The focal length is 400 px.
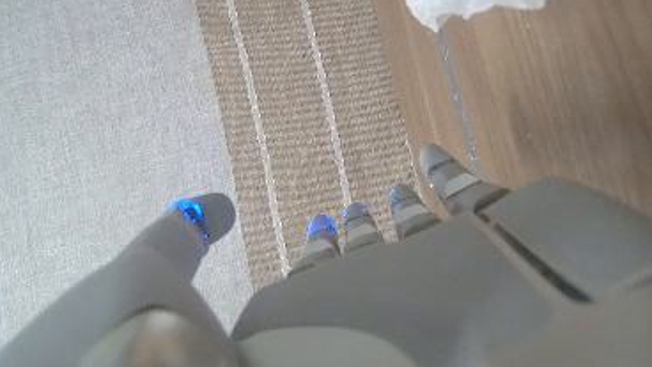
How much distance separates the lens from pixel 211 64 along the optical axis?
1.921 ft

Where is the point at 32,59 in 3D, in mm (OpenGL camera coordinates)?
(-442, 174, -604)

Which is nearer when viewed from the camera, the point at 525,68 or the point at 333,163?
the point at 525,68

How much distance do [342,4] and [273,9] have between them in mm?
103

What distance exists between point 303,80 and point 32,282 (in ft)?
1.569

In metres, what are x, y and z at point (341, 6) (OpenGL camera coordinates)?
(0.023, 0.242, -0.569)

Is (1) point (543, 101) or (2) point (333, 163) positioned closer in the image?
(1) point (543, 101)

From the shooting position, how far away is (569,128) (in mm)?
160

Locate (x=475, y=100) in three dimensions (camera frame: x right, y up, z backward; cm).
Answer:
(9.9, 5.1, -25.6)

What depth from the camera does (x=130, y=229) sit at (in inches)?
23.51

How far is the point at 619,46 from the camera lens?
4.72 inches

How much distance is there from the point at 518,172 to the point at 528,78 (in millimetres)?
58

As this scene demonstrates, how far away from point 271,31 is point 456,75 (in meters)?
0.370

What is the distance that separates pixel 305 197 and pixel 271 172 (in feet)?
0.194

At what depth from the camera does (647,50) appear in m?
0.110

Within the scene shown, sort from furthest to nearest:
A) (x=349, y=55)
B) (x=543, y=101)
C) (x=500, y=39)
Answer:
1. (x=349, y=55)
2. (x=500, y=39)
3. (x=543, y=101)

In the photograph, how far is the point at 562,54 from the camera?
0.150m

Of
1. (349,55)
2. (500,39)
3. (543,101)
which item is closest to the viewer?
(543,101)

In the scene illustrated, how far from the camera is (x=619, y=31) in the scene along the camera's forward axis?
4.64 inches

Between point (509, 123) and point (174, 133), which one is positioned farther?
point (174, 133)

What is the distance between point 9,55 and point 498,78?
707mm

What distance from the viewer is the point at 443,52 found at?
0.295 meters

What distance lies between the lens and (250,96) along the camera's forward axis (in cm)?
58.2
